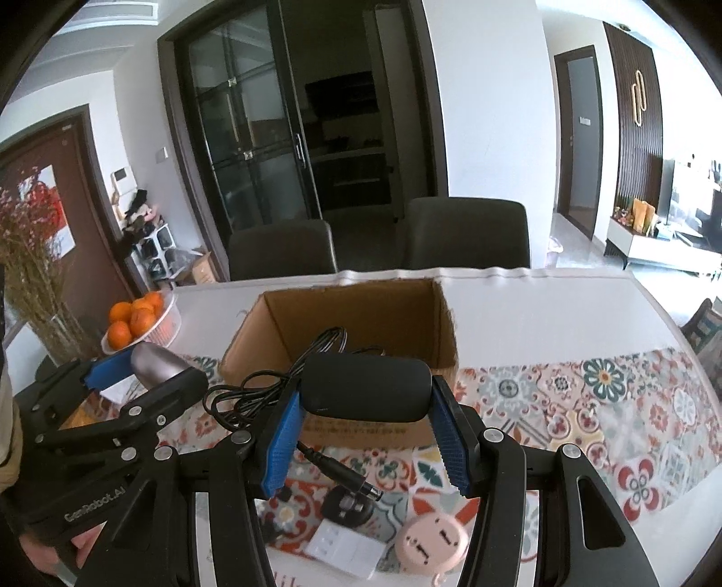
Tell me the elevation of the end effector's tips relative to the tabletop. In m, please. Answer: 0.226 m
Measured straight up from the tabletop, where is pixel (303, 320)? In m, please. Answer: 0.108 m
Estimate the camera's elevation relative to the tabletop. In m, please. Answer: 0.332 m
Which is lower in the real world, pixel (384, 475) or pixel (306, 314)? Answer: pixel (384, 475)
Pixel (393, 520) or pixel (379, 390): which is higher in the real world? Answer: pixel (379, 390)
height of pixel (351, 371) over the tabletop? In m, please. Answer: 0.253 m
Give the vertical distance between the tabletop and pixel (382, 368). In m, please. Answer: 0.252 m
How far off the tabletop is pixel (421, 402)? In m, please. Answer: 0.242 m
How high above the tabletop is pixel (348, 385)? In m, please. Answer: 0.252 m
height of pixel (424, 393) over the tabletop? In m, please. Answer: 0.245 m
